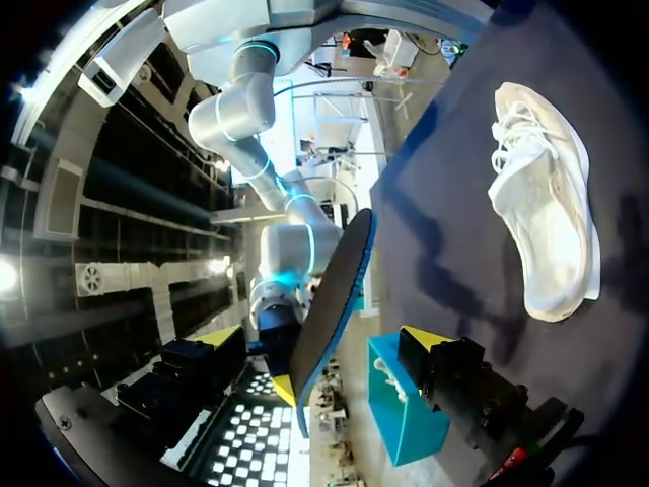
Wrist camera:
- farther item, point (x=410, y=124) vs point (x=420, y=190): Point (x=410, y=124).
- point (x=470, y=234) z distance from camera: 34.8 cm.
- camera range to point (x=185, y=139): 490.8 cm.
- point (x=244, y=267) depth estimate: 776.0 cm.
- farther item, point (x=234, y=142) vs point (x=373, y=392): Point (x=373, y=392).
